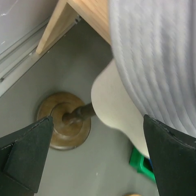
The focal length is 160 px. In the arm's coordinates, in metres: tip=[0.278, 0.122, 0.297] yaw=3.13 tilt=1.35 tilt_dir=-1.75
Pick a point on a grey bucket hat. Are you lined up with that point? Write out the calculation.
Grey bucket hat: pixel (167, 61)
Spot straight below the gripper: (25, 147)
Error right in the picture ≈ 0.010 m
Error up in the picture ≈ 0.025 m
Picture right, in the arm's axes = (cos(yaw), sin(yaw)) = (cos(3.13), sin(3.13)) = (-1.000, 0.012)
Picture up, in the arm's axes = (-sin(yaw), cos(yaw)) = (-0.012, -1.000)
Move = error right * picture right + error up * picture up = 0.010 * (-1.000, 0.012) + 0.025 * (-0.012, -1.000) = (-0.010, -0.025) m
Goal = tip + move = (0.278, 0.122) + (-0.010, -0.025) = (0.268, 0.097) m
Length of the move = sqrt((-0.010)^2 + (-0.025)^2) = 0.027 m
Lined up (within 0.02 m)? 0.027 >= 0.02, so no
